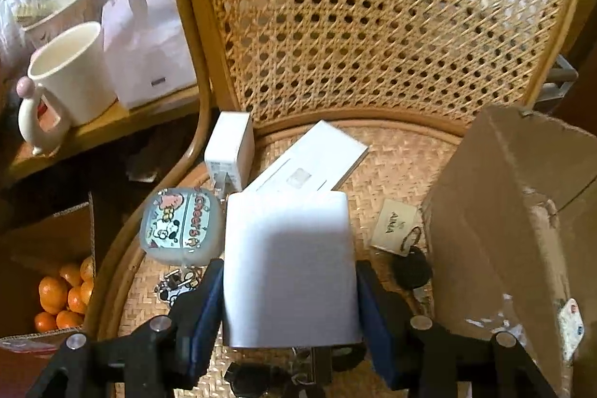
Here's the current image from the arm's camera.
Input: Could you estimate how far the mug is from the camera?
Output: Roughly 8.6 inches.
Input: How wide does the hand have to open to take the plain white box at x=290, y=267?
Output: Roughly 1.9 inches.
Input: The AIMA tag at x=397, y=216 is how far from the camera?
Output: Roughly 8.8 inches.
